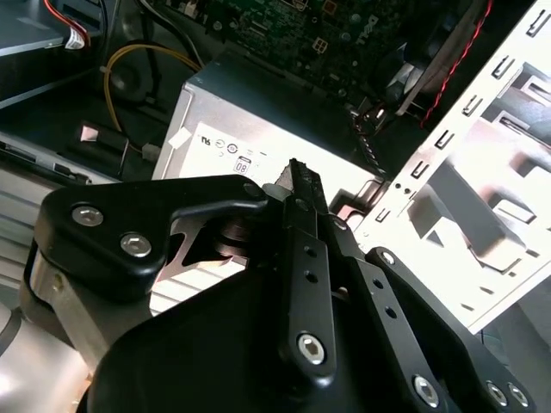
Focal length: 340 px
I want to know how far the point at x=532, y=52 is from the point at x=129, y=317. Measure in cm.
Looks like 20.9cm.
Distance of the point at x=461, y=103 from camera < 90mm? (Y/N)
N
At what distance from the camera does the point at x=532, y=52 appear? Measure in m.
It's about 0.166m away.
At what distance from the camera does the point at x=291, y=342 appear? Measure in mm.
The point at x=291, y=342 sits about 63mm away.
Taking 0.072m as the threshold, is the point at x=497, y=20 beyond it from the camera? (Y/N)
Y
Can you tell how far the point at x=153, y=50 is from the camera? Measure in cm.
It's about 32.6cm away.
